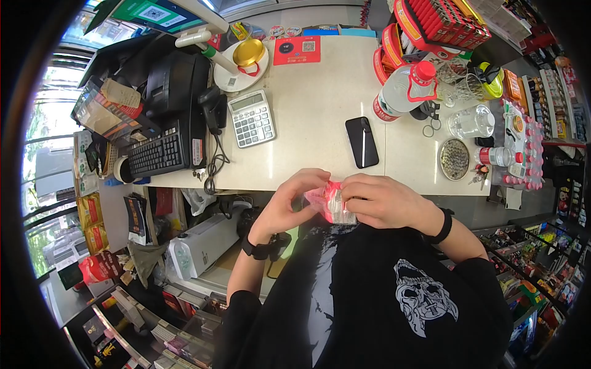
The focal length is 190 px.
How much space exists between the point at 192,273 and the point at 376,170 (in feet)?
3.204

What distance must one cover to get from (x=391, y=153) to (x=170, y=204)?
49.65 inches

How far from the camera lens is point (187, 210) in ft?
3.467

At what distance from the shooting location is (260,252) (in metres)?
0.342

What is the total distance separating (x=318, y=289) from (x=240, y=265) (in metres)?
0.175

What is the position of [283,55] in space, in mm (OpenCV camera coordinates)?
(-98, -455, 540)

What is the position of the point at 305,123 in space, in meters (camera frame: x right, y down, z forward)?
(-0.019, -0.194, 0.563)

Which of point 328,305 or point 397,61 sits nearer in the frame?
point 328,305

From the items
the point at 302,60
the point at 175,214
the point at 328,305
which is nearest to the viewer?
the point at 328,305

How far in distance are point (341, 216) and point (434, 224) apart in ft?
0.543

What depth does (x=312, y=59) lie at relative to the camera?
20.80 inches

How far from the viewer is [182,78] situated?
1.405 ft

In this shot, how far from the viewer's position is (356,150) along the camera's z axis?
21.94 inches

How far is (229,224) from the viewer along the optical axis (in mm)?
1184

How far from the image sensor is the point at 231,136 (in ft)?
1.955

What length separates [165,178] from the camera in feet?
2.280

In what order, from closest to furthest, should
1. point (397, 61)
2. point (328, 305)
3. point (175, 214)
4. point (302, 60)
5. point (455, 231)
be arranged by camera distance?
point (328, 305), point (455, 231), point (397, 61), point (302, 60), point (175, 214)

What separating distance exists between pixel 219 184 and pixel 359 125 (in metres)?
0.513

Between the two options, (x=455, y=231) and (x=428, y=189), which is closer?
(x=455, y=231)

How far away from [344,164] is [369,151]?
0.292 ft

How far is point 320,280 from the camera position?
0.854 feet

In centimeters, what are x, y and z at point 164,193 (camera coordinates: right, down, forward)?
(-90.1, 4.2, 90.7)

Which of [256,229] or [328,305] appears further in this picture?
[256,229]
